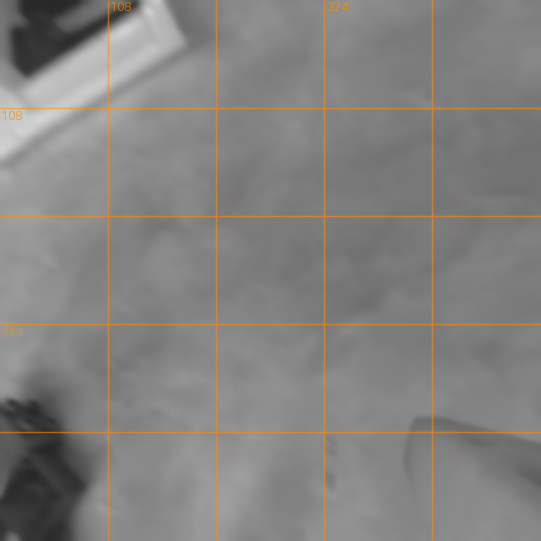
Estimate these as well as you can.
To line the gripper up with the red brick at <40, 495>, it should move 0.08m left and 0.12m down.
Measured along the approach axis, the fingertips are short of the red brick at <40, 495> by 0.08m.
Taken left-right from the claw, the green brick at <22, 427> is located 0.09m left.
